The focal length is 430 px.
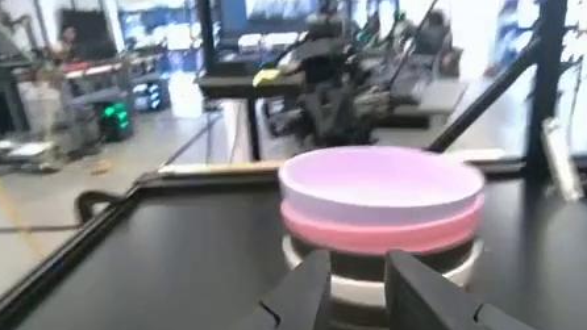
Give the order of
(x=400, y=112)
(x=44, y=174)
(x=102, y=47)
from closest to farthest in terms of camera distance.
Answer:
(x=400, y=112), (x=44, y=174), (x=102, y=47)

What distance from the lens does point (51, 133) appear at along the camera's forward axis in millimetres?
5024

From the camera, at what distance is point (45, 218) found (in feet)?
10.62

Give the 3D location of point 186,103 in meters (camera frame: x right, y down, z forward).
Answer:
(-1.528, -0.876, 6.303)

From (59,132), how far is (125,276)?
5223 millimetres

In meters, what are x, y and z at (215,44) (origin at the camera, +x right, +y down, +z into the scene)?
(-0.242, -0.376, 1.381)

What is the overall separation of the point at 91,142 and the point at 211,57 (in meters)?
4.57

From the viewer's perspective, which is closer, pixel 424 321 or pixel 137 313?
pixel 424 321

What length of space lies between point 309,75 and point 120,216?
384 millimetres

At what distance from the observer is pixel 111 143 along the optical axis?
5.43 metres

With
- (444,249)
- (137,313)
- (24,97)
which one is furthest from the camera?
(24,97)

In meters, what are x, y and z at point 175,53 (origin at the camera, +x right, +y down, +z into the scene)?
(-1.602, -1.521, 6.063)

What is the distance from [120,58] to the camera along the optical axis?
18.712 ft

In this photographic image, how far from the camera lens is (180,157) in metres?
4.61

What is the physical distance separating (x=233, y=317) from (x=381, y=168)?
212mm

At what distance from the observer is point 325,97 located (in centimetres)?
58.6

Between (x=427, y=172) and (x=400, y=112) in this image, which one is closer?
(x=427, y=172)

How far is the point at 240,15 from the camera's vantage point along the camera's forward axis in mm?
1309

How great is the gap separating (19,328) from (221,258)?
8.79 inches

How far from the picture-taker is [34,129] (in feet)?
16.32

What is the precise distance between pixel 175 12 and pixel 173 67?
0.72 m

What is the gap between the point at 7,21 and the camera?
4793 millimetres

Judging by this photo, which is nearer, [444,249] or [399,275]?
[399,275]
